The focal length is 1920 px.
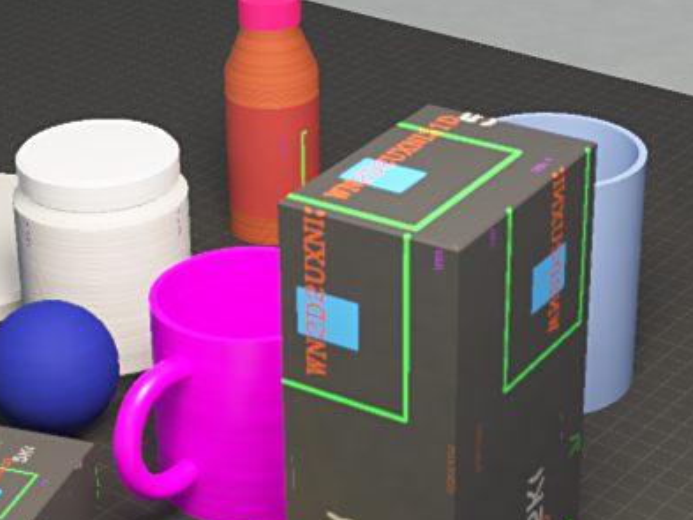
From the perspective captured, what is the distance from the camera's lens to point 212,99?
1.131 metres

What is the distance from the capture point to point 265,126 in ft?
3.052

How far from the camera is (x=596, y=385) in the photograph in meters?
0.813

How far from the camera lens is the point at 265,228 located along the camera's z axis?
956mm

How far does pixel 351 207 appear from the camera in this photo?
0.596 meters

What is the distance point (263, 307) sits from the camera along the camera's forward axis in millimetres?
785

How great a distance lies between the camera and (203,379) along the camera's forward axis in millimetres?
717

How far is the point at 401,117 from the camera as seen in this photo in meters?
1.105
